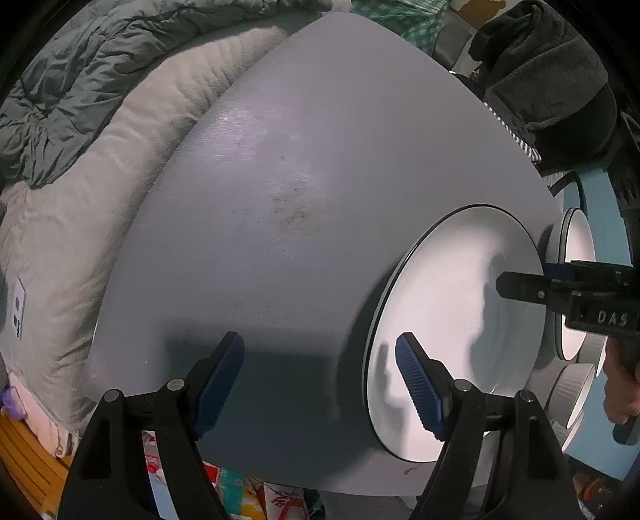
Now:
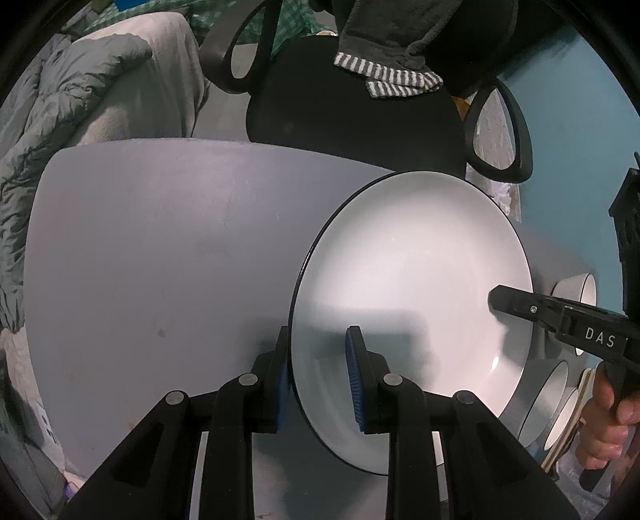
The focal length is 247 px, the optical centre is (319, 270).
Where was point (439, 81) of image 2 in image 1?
[539, 159]
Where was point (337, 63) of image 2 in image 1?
hidden
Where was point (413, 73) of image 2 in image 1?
[525, 145]
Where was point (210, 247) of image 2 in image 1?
[508, 187]
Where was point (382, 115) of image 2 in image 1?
hidden
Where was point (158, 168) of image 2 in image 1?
[481, 115]
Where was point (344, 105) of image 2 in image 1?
hidden
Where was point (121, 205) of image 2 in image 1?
[456, 112]
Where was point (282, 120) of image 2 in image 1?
hidden
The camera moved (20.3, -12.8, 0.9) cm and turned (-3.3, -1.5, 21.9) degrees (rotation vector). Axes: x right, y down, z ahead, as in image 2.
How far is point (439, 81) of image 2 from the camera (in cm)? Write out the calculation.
Same point in image 1: (539, 159)
Lens distortion: too large to triangulate
Estimated depth ≈ 39.2 cm
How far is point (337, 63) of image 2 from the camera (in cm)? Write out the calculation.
Same point in image 1: hidden, so can't triangulate
Estimated depth ≈ 38.2 cm
